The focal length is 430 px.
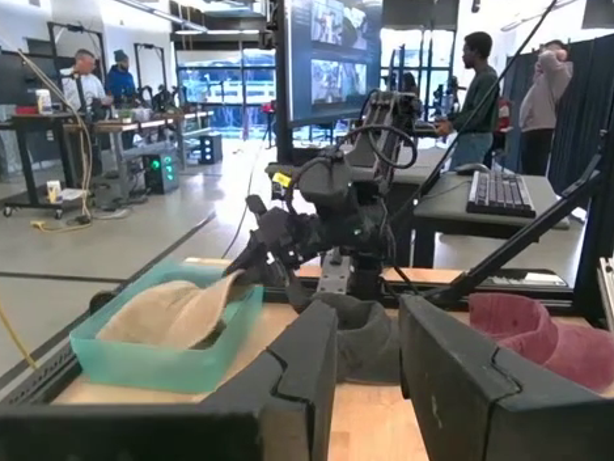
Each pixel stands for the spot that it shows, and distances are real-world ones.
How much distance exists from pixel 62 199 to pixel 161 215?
92.5 centimetres

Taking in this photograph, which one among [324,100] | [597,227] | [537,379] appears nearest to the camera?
[537,379]

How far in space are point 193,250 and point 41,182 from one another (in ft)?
7.694

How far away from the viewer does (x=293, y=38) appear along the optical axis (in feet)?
3.444

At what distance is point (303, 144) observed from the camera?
3.966ft

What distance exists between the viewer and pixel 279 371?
0.067m

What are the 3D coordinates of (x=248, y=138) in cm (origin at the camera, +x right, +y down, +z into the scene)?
(-75.3, -118.6, 550.2)

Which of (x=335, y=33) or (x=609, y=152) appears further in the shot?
(x=335, y=33)

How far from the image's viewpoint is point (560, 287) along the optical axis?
2.356ft

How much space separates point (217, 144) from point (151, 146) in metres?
0.867

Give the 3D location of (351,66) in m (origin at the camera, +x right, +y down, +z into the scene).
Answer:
(0.143, -0.524, 1.349)

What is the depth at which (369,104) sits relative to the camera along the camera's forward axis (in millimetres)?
679

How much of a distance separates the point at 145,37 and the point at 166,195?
6.896 feet

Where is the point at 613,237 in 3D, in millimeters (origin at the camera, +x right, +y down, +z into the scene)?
(462, 11, 615)

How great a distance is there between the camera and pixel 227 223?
3.870 m

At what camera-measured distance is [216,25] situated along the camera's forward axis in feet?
17.595

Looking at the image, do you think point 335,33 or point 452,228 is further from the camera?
point 335,33

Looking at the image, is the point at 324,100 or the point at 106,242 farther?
the point at 106,242

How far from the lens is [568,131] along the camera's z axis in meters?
3.407

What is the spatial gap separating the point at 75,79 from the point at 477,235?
446.4cm

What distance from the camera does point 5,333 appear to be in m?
2.206

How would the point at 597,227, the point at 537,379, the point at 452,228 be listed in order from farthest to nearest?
the point at 452,228 > the point at 597,227 > the point at 537,379

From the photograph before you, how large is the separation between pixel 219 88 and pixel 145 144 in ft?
3.866
